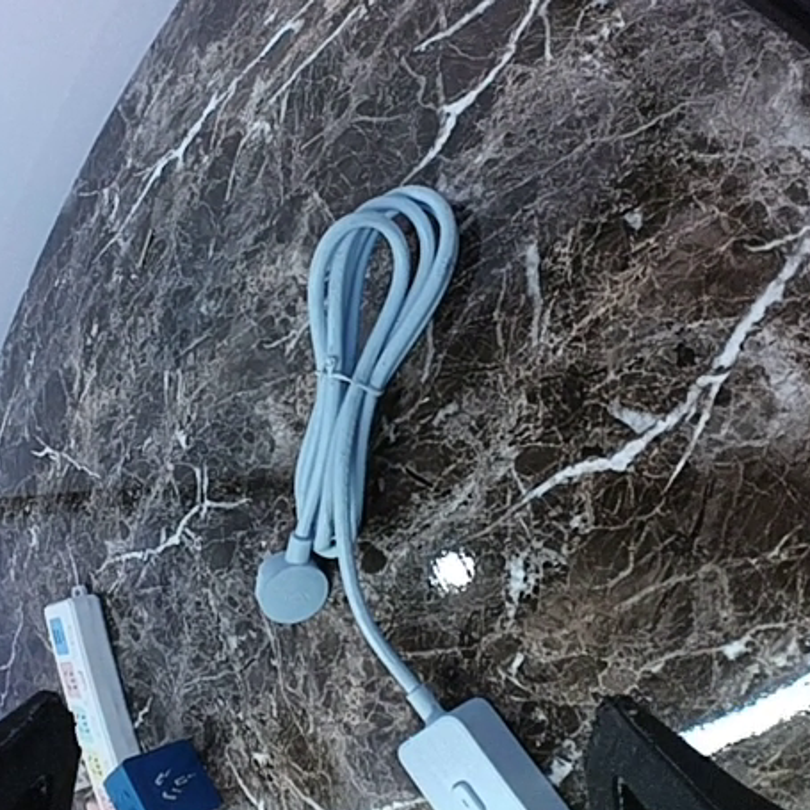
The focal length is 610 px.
Input: If I nudge the plug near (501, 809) horizontally to decrease its separation from the gripper, does it move left or right?
Output: left
Input: If the cube near (161, 791) got shoved away from the plug, would it move to the right from the camera's view?
Output: no
Input: If a sensor reports each object's distance from the lens in meters, which reading would be lower, the cube near (161, 791) or the plug?
Output: the plug
Input: To tow the cube near (161, 791) toward the nearer side edge of the picture, do you pull it left?
Output: yes
